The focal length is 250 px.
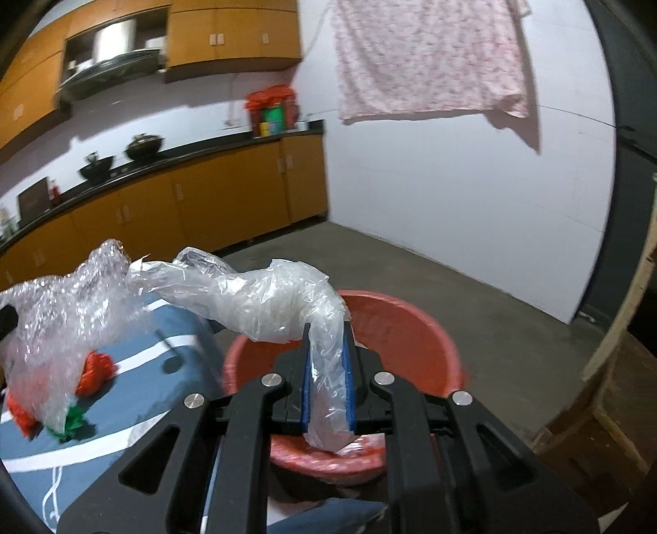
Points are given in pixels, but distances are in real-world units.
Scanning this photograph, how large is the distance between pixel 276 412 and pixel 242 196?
1741 mm

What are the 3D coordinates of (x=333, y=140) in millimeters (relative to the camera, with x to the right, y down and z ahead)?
(35, -946, 1726)

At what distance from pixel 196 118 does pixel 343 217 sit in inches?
59.35

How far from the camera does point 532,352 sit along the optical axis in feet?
2.418

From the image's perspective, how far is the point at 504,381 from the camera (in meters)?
0.669

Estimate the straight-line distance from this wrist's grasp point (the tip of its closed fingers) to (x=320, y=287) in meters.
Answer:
0.027

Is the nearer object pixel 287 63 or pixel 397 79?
pixel 397 79

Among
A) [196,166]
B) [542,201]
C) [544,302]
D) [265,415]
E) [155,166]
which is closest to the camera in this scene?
[265,415]

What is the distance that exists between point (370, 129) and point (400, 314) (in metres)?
1.421

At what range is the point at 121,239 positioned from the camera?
46.71 inches

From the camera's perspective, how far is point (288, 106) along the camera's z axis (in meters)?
1.810

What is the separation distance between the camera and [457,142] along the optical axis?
1006 mm

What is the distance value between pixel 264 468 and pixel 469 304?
123.1cm

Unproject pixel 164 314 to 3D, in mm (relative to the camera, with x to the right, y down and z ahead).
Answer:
(-284, 81, 366)

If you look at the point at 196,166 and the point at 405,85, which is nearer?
the point at 405,85

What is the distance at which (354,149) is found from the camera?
62.86 inches

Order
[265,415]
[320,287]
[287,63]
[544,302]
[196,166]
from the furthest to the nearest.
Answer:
[287,63] > [196,166] > [544,302] > [320,287] > [265,415]

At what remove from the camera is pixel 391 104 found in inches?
47.00

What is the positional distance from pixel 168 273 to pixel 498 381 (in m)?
0.968

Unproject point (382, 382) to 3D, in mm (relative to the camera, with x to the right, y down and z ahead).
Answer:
(17, 36, 73)

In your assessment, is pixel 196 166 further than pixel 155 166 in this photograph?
Yes

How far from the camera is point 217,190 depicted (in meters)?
1.498

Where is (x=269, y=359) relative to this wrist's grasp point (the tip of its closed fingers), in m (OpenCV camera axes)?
(-0.088, 0.098, 0.220)

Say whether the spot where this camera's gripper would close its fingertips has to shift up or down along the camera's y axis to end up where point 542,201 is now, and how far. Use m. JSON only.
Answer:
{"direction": "up", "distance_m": 0.320}

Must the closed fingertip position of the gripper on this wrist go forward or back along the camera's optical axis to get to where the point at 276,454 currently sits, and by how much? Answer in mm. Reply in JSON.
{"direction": "forward", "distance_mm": 45}

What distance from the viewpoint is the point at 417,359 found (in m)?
0.314

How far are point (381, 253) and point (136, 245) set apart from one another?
1.589 metres
